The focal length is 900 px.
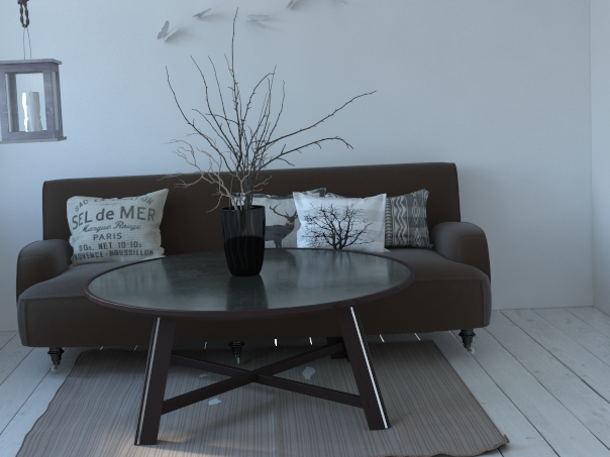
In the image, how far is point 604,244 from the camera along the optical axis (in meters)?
4.80

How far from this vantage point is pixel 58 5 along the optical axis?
463cm

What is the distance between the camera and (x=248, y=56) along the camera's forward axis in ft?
15.5

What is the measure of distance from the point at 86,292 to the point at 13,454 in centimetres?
63

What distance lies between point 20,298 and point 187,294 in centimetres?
109

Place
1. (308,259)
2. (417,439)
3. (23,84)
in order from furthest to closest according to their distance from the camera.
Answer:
1. (308,259)
2. (23,84)
3. (417,439)

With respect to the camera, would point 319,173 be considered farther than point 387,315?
Yes

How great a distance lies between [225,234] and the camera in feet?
11.5

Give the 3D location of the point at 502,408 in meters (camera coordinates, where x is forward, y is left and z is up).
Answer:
(3.44, -0.74, -0.67)

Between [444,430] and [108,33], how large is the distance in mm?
2742

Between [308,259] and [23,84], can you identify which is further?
[308,259]

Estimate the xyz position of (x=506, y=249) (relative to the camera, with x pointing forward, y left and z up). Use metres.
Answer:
(4.95, -1.09, -0.11)

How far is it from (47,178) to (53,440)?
1.94 metres

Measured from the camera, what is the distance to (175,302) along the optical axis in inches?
123

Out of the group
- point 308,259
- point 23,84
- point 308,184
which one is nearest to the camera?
point 23,84

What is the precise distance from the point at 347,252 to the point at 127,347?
1250mm

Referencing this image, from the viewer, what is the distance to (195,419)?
11.1 ft

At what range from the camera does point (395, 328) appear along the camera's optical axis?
156 inches

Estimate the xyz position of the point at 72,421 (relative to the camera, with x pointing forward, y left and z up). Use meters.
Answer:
(3.38, 0.88, -0.73)

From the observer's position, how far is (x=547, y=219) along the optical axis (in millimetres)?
4938

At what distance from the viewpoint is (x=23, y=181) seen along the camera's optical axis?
475 cm

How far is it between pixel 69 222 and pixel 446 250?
1.86m
